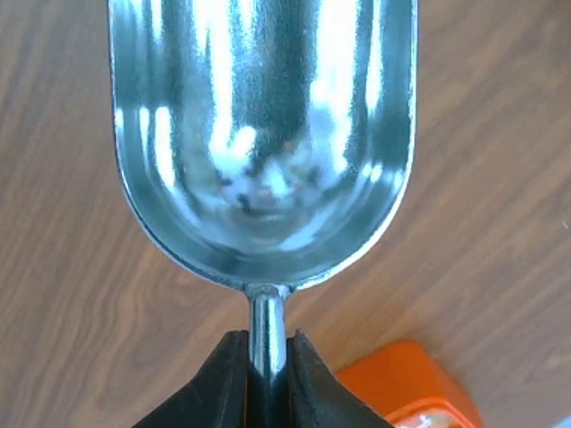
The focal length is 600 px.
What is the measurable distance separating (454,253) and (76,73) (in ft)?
0.843

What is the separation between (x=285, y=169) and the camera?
0.112m

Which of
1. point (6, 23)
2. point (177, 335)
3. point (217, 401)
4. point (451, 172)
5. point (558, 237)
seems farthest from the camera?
point (558, 237)

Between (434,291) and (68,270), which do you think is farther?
(434,291)

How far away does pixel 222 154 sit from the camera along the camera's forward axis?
0.110 m

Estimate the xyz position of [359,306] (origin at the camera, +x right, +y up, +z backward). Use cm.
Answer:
(5.0, -6.4, -40.2)

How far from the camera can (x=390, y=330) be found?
43.3cm

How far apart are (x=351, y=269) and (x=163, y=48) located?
279mm

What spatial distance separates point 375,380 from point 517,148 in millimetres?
197

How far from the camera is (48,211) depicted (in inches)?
11.15

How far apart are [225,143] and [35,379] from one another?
318 mm

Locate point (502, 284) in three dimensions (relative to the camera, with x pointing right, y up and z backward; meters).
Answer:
(0.157, -0.051, -0.428)

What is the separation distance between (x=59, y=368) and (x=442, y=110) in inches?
10.77

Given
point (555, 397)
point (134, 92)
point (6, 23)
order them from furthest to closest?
point (555, 397), point (6, 23), point (134, 92)

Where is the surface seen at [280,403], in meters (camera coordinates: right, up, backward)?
(-0.001, -0.033, -0.102)

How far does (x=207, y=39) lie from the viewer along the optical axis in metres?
0.105

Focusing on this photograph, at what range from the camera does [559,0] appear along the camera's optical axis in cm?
28.0

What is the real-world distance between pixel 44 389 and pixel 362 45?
347 mm

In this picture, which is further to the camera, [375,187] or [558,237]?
[558,237]

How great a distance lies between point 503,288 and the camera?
0.433 metres

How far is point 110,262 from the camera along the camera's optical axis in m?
0.316

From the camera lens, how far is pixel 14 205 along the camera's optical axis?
0.276 meters

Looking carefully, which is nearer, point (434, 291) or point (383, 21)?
point (383, 21)
